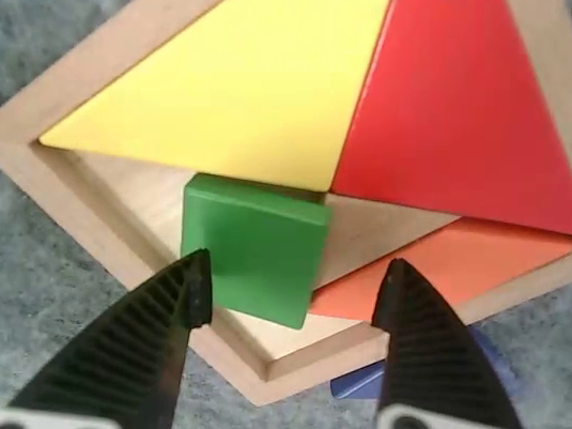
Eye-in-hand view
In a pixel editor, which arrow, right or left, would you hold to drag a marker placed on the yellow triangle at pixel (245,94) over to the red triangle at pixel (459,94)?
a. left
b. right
b
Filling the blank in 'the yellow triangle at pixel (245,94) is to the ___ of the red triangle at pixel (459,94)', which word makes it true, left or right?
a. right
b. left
b
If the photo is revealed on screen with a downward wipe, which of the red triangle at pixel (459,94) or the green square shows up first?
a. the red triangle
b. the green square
a
